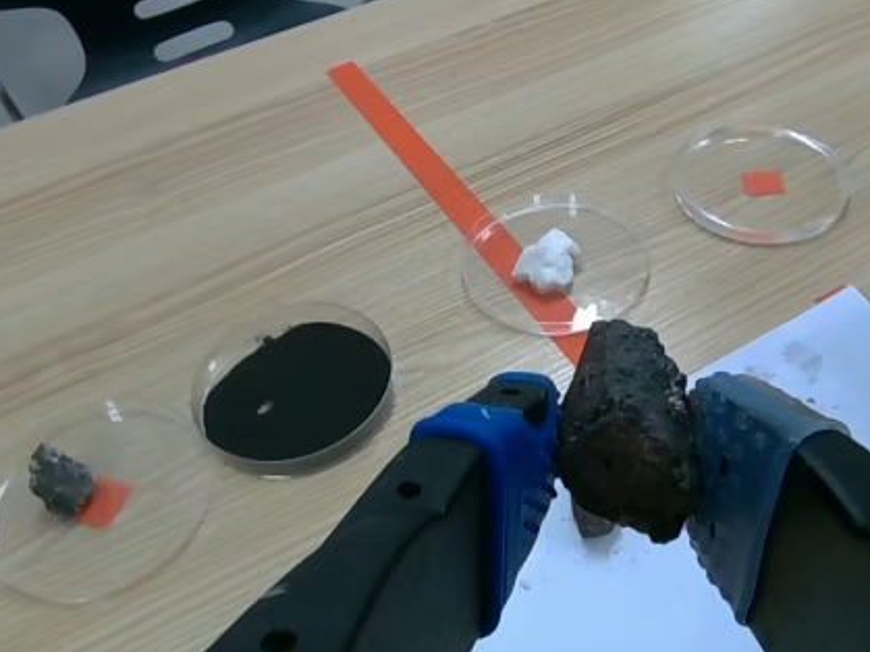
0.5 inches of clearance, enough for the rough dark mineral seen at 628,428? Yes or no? no
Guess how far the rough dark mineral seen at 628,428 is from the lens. Maybe 13.6 centimeters.
